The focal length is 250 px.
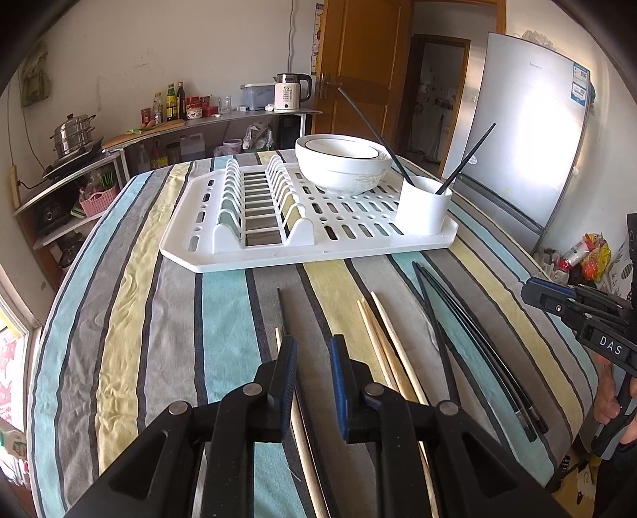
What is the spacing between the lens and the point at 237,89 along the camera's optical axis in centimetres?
117.7

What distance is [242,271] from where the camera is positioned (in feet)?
0.779

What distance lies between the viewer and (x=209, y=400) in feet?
0.470

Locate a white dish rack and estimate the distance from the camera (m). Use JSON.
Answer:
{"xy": [311, 247], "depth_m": 0.257}

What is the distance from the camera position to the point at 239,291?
0.218m

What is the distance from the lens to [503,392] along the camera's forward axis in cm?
15.4

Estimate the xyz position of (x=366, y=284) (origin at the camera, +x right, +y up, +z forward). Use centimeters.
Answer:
(5.0, -0.6, 23.9)

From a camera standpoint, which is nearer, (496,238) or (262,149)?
(496,238)

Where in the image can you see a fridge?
(526, 128)

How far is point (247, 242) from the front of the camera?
0.263 meters

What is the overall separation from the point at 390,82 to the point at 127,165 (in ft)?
5.994

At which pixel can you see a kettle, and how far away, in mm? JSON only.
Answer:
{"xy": [289, 92], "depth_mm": 1033}

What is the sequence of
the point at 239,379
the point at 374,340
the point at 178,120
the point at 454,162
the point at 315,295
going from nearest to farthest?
1. the point at 239,379
2. the point at 374,340
3. the point at 315,295
4. the point at 178,120
5. the point at 454,162

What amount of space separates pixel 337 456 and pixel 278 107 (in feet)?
4.786

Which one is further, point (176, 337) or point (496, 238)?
point (496, 238)

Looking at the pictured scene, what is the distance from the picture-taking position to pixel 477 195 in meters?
0.866

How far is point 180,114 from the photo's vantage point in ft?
3.526

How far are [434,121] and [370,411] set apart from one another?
13.915 feet

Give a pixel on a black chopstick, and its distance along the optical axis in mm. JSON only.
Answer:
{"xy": [281, 307], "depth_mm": 209}

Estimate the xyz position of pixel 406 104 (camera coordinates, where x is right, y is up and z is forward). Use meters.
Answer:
(1.178, 2.275, 2.434)

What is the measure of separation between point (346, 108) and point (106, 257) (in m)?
1.649
